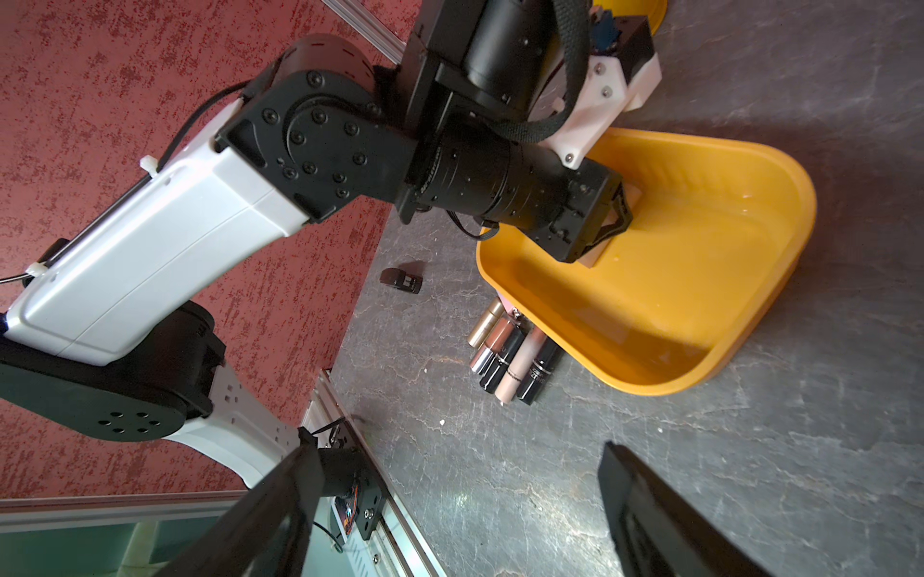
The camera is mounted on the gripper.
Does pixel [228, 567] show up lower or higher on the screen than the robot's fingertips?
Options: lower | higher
lower
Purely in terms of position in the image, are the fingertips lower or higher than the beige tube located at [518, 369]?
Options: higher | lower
lower
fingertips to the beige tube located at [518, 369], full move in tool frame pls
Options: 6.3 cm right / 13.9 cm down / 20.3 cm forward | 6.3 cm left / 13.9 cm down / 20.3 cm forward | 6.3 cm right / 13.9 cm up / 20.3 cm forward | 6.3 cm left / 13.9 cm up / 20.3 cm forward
6.3 cm right / 13.9 cm down / 20.3 cm forward
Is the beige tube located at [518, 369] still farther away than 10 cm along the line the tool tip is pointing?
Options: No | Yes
Yes
